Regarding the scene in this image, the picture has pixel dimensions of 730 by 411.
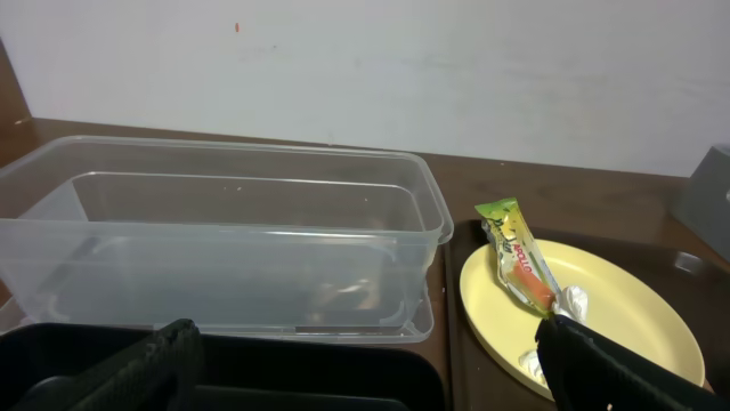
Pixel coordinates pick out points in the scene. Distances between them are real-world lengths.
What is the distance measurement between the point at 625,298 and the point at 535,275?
8.6 cm

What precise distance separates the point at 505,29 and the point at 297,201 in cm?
38.5

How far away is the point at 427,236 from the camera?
0.242 metres

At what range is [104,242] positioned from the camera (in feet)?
0.761

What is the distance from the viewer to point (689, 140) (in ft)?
1.956

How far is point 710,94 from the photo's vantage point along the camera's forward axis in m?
0.558

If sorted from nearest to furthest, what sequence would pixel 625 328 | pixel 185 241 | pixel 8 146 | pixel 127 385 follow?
pixel 127 385 → pixel 185 241 → pixel 625 328 → pixel 8 146

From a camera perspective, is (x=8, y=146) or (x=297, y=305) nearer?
(x=297, y=305)

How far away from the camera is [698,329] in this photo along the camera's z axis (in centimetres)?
33.1

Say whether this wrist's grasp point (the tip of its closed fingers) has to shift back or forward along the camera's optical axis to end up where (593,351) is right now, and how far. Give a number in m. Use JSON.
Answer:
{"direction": "back", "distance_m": 0.024}

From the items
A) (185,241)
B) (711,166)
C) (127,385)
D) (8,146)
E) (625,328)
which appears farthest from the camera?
(8,146)

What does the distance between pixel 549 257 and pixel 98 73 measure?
68.0 centimetres

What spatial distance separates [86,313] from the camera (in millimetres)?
270

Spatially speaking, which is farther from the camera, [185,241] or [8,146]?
[8,146]

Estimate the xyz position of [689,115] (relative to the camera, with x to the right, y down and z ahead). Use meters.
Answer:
(0.505, -0.142, 0.575)

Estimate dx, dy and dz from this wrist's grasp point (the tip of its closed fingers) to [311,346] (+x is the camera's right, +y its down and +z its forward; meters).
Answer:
(-0.034, 0.055, 0.140)

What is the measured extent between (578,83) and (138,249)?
60.2 cm

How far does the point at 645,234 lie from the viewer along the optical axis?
460 millimetres

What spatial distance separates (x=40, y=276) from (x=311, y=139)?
420 millimetres

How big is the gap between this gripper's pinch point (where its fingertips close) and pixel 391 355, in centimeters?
15.1

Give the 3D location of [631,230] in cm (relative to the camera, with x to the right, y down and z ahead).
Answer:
(33.6, 3.0, 46.8)

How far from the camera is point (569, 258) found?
0.375 m

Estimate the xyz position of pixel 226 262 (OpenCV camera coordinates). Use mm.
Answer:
(-94, 37, 247)

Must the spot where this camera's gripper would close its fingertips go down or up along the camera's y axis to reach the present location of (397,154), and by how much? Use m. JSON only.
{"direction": "up", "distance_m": 0.083}

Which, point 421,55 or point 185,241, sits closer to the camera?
point 185,241

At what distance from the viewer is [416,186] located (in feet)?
1.106
